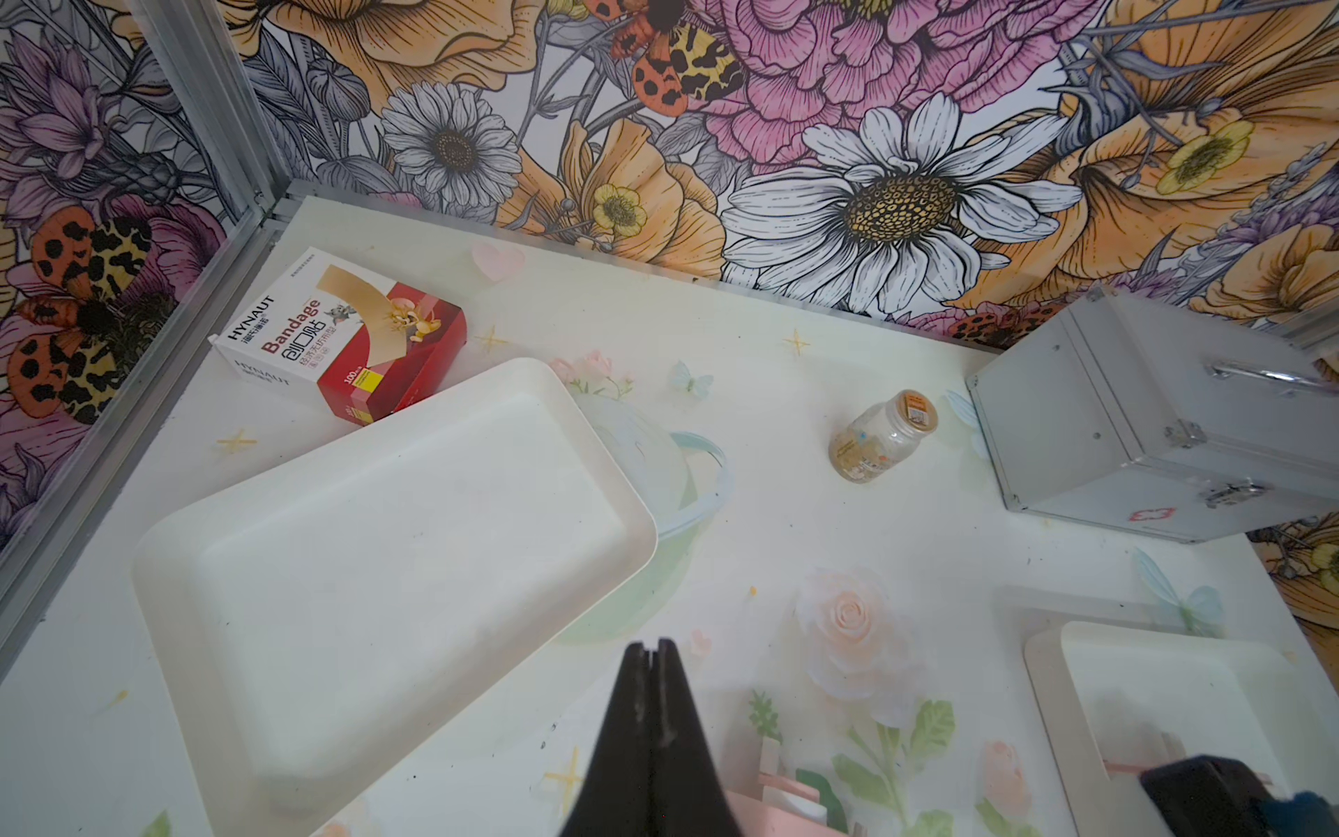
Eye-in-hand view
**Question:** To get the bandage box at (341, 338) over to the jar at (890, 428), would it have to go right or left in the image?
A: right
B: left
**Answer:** A: right

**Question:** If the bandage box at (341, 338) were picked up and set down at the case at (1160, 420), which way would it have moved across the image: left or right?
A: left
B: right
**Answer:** B: right

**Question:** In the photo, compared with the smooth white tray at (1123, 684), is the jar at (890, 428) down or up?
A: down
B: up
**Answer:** B: up

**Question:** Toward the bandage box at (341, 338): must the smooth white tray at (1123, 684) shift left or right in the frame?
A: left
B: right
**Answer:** A: left

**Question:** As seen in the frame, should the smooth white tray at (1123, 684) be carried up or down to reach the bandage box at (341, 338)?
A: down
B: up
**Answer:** B: up

